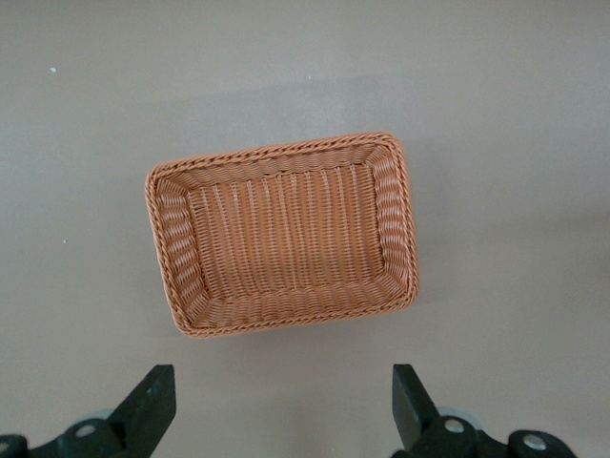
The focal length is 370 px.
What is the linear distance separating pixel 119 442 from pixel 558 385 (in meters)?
0.69

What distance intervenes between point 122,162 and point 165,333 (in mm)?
263

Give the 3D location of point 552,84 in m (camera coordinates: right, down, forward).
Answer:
(0.351, -0.213, 0.525)

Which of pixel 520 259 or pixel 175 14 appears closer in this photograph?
pixel 175 14

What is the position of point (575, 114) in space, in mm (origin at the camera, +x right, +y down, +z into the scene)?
(388, -172, 532)

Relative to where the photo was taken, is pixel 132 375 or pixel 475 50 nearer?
pixel 475 50

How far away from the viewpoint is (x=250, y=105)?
52.3 cm

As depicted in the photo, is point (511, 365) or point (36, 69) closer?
point (36, 69)

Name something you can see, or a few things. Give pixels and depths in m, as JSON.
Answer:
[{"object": "brown basket", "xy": [286, 321], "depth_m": 0.507}]

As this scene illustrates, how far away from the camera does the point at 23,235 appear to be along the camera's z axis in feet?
1.78

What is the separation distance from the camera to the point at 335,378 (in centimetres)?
58.1

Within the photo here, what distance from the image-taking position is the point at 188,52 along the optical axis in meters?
0.51

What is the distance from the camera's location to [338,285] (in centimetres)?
55.2

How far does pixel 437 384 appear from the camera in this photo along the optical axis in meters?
0.58

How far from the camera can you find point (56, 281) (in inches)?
21.80

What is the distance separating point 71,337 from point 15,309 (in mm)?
91

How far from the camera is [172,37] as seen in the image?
1.670ft

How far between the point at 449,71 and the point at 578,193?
0.27 meters
